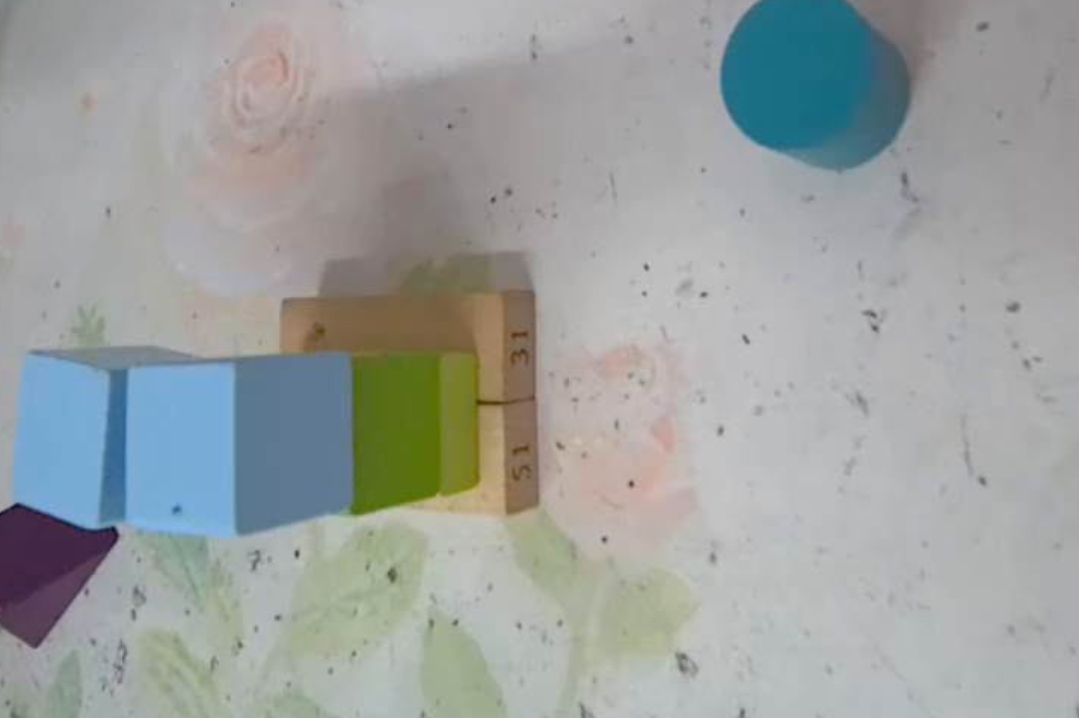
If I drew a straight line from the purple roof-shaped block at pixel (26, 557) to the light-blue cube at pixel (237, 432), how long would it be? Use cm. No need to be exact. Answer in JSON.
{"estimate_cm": 20}
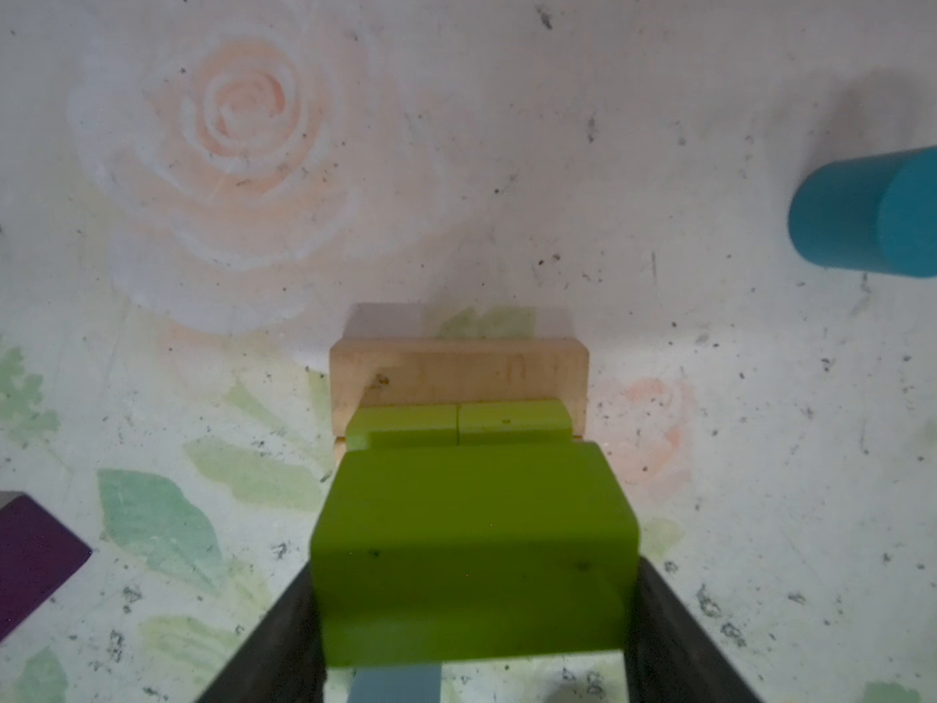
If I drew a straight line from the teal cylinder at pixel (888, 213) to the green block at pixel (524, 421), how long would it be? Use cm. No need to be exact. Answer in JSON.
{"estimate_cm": 10}
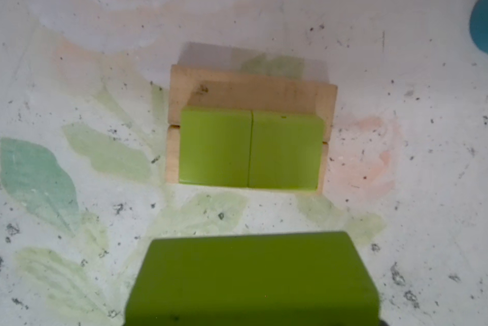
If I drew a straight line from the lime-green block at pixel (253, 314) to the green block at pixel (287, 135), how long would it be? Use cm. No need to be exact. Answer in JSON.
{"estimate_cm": 8}
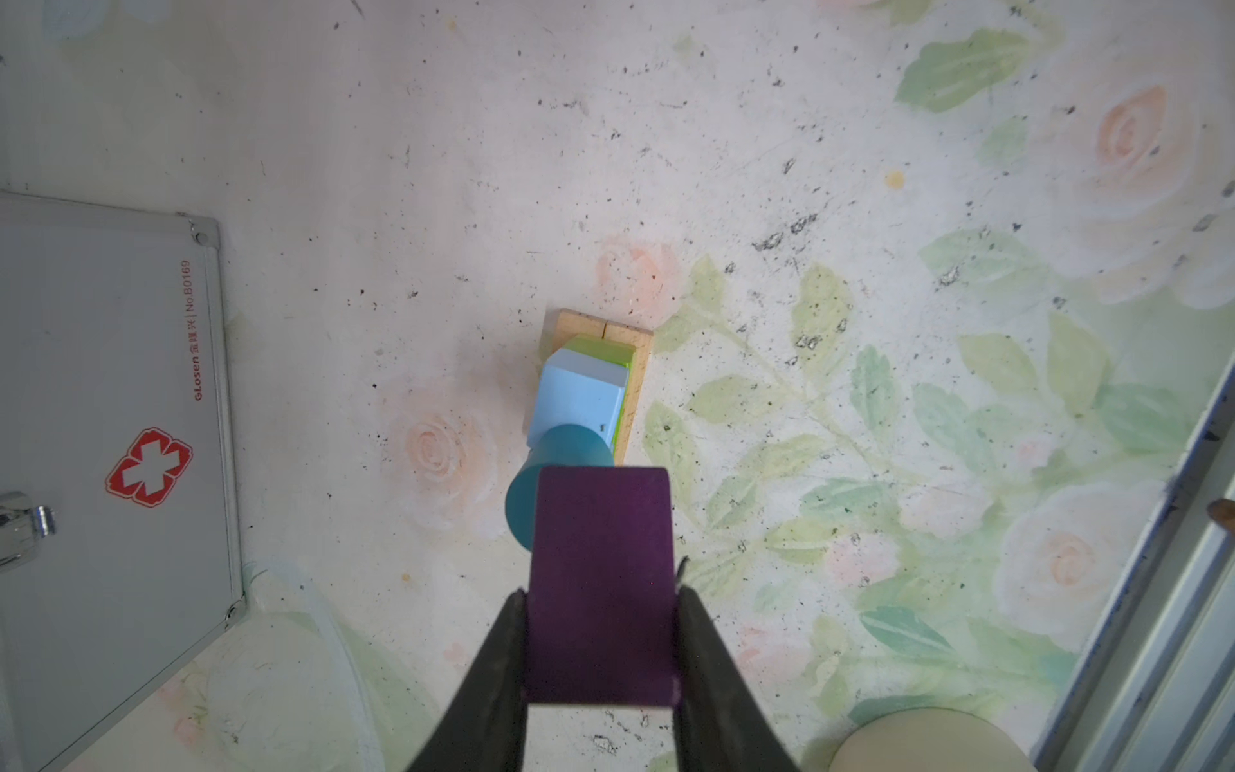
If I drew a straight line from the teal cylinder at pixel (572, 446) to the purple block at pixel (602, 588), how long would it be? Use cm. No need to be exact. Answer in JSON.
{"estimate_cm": 5}
